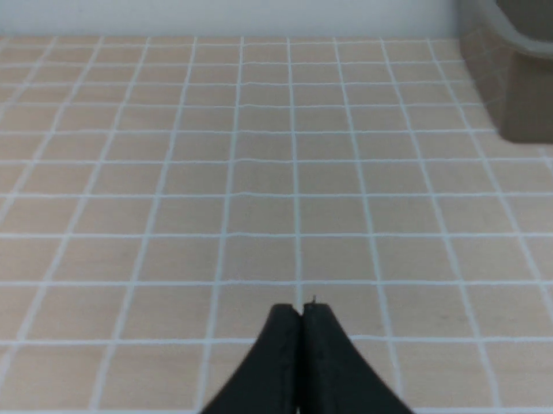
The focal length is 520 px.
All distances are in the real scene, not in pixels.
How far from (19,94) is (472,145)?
36.6 centimetres

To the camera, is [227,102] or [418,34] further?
[418,34]

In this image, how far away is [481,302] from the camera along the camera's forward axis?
287mm

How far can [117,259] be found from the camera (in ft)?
0.994

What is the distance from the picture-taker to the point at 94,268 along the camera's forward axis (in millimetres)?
297

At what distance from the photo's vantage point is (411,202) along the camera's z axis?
0.348m

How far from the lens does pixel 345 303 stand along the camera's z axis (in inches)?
11.20

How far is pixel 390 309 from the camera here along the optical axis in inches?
11.12

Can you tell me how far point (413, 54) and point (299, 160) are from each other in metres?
0.206

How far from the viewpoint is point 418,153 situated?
1.273 feet

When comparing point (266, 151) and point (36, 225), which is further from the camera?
point (266, 151)

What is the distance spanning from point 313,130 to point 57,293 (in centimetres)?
22.1

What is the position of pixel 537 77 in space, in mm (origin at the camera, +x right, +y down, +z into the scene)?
(174, -87, 346)

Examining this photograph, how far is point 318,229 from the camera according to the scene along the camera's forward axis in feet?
1.075

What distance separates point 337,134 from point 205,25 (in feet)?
0.695

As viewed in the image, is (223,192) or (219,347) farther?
(223,192)

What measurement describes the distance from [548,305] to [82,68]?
0.415 metres

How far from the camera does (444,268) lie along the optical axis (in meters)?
0.305

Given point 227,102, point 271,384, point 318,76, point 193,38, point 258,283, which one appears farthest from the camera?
point 193,38

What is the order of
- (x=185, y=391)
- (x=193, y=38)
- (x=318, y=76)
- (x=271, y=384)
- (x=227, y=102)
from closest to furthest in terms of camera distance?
(x=271, y=384) < (x=185, y=391) < (x=227, y=102) < (x=318, y=76) < (x=193, y=38)

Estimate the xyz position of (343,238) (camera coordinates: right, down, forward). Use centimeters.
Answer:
(4.1, 2.0, 32.2)

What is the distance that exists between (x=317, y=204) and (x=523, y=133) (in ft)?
0.568

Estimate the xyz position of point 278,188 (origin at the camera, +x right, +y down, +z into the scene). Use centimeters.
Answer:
(0.1, -1.3, 35.6)
